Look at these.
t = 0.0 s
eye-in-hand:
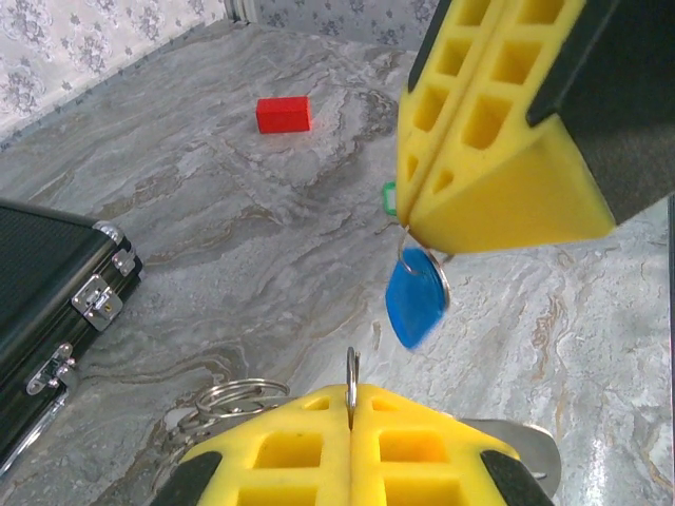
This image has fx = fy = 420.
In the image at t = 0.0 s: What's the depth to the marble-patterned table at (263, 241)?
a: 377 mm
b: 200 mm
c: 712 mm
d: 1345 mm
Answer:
a
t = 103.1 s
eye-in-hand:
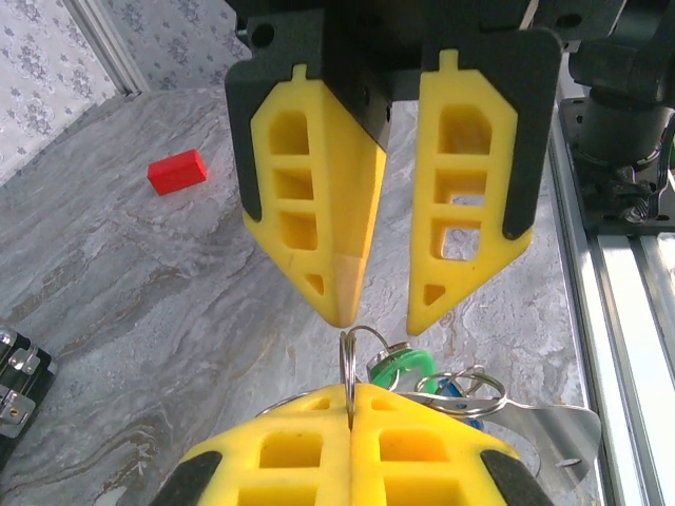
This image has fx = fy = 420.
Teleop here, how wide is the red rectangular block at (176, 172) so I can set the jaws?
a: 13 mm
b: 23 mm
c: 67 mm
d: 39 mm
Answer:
d
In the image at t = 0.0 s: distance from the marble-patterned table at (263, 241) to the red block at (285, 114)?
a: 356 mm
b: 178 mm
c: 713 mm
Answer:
b
